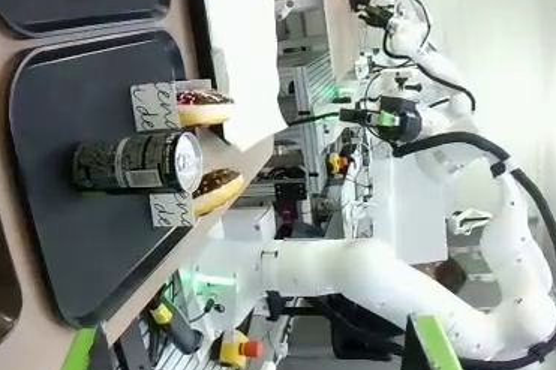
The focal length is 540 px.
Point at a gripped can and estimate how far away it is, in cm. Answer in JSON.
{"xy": [165, 159], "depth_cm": 43.5}
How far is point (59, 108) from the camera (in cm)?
47.1
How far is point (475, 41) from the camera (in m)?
4.244
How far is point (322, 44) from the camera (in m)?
2.563
